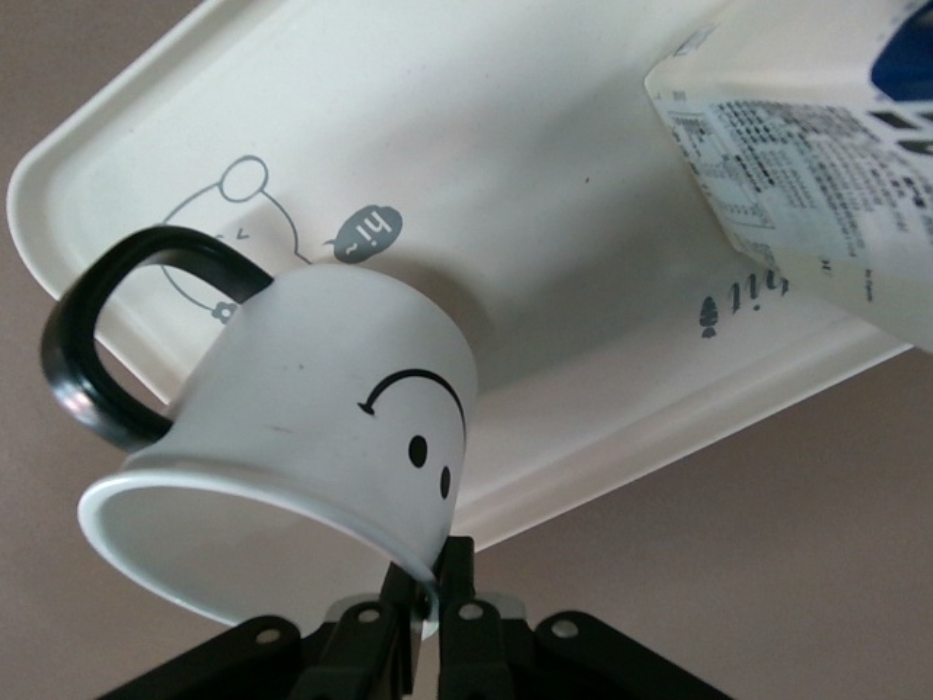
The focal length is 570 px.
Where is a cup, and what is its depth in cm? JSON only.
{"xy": [299, 467], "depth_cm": 11.7}
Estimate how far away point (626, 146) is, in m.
0.188
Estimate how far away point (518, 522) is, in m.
0.255
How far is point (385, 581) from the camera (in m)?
0.135
